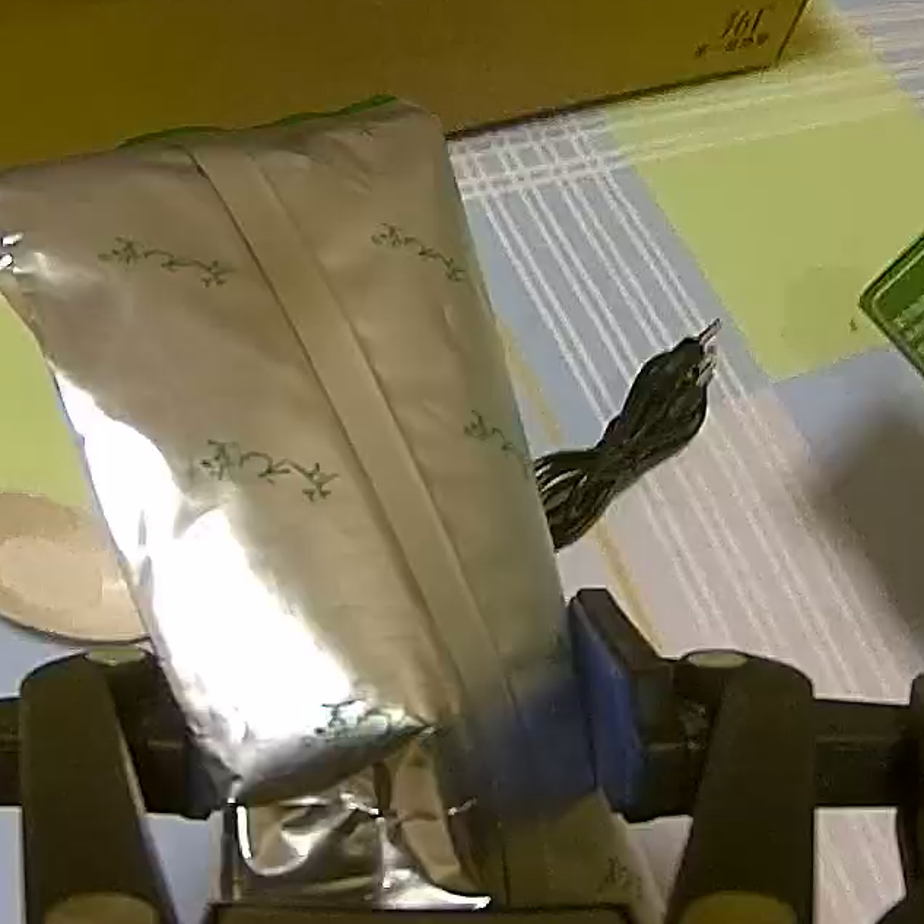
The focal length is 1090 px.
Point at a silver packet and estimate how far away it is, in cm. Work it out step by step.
Position in the image: (260, 317)
Edges: (135, 600), (534, 487)
Size in pixels = sqrt((534 - 135)**2 + (600 - 487)**2) = 415 px
True size ~ 4.6 cm
Distance from the camera = focal length * true size / size in pixels = 1090 * 4.6 / 415 = 12.1 cm
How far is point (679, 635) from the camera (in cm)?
27.9
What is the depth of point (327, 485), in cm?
11.2
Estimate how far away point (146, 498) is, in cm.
10.8
